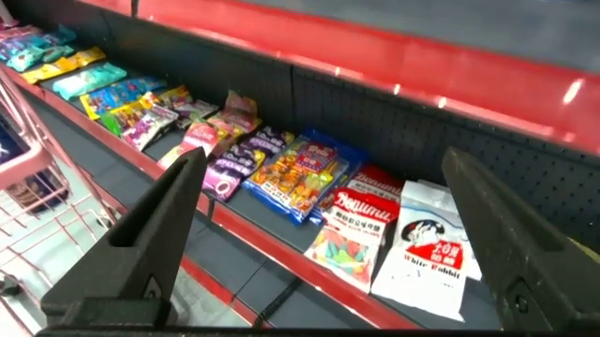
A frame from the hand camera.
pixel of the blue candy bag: [300, 173]
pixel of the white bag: [432, 248]
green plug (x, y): Not in view.
